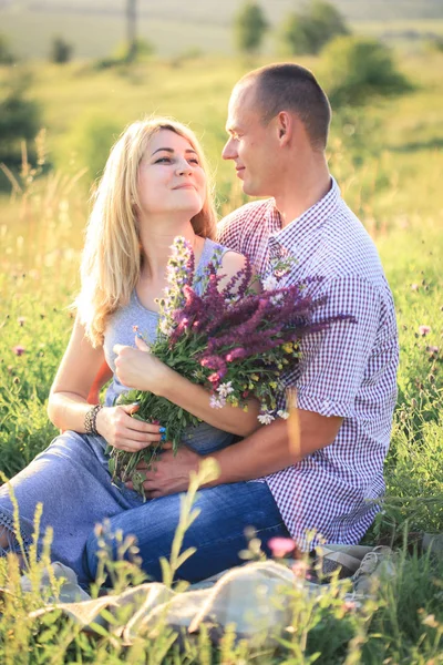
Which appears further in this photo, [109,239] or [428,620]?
[109,239]

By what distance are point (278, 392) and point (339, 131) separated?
91.1 feet

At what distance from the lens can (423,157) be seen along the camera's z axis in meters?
35.1

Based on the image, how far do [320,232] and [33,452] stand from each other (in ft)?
6.28

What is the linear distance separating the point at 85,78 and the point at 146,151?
71326mm

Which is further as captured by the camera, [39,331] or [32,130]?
[32,130]

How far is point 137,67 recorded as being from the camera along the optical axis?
238 feet

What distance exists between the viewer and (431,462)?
144 inches

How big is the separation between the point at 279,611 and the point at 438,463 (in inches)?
55.1

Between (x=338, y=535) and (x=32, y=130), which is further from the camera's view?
(x=32, y=130)

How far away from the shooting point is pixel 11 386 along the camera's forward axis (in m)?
4.81

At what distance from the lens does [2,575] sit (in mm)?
2834

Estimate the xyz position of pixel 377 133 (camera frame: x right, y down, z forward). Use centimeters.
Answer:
(685, -875, 3806)

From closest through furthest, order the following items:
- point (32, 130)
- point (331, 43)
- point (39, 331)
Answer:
1. point (39, 331)
2. point (32, 130)
3. point (331, 43)

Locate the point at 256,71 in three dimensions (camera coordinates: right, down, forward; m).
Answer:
(0.15, -1.10, 3.64)

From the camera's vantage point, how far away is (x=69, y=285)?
252 inches

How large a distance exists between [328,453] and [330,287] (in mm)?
636

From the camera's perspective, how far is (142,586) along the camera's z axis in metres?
2.65

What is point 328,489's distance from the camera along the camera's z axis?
10.8ft

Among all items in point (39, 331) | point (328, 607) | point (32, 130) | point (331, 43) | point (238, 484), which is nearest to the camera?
point (328, 607)

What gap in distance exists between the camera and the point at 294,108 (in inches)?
139

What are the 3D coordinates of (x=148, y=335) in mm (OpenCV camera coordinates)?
(-295, 11, 3520)

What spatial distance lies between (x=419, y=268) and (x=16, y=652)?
14.5ft
